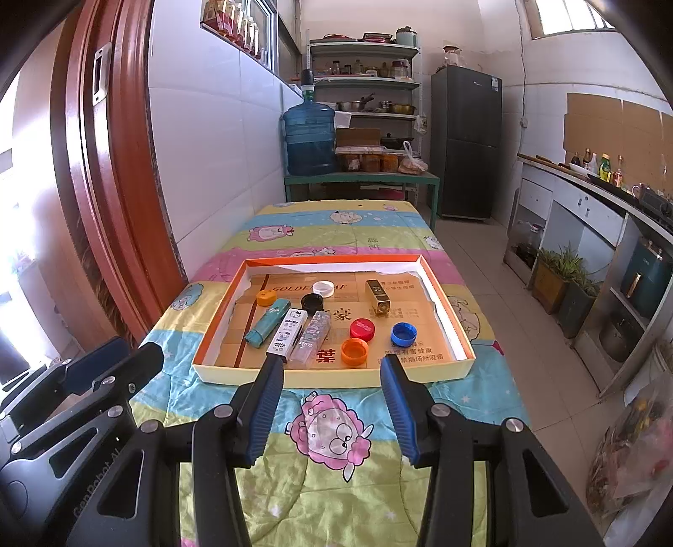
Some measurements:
[INFO] closest between the tray near (337,377) and point (341,181): tray near (337,377)
[INFO] est. distance the tray near (337,377) to point (306,119) (centimeters): 126.3
[INFO] depth reading for point (436,190) (centimeters): 119.9
[INFO] d_depth(point (538,194), point (353,429)) (centimeters): 82.1
[INFO] more distant: point (306,119) or point (200,438): point (306,119)
[INFO] point (287,420) camera range (centimeters): 22.2
